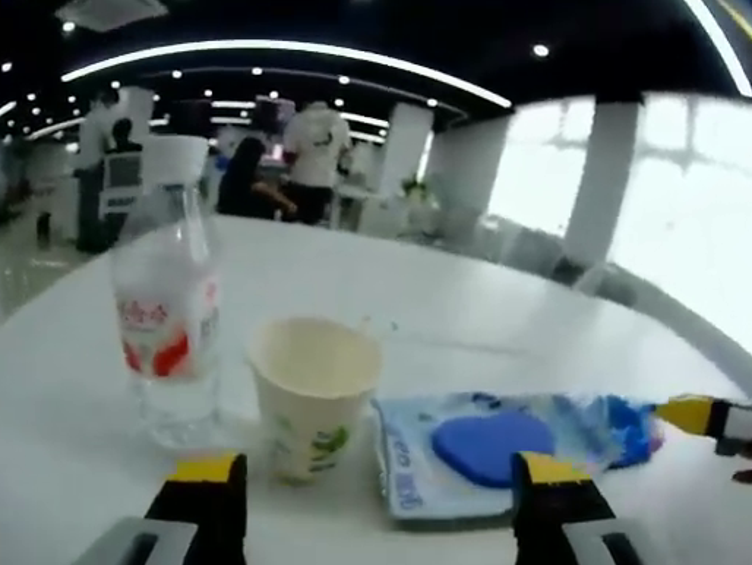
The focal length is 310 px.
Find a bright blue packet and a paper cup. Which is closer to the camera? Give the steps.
Bright blue packet: at (622, 425), depth ≈ 24.8 cm
Paper cup: at (313, 395), depth ≈ 12.6 cm
Depths: 12.6 < 24.8
Closer to the camera: paper cup
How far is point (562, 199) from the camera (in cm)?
267.2
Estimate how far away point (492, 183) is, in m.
3.88
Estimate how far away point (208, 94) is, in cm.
353.7
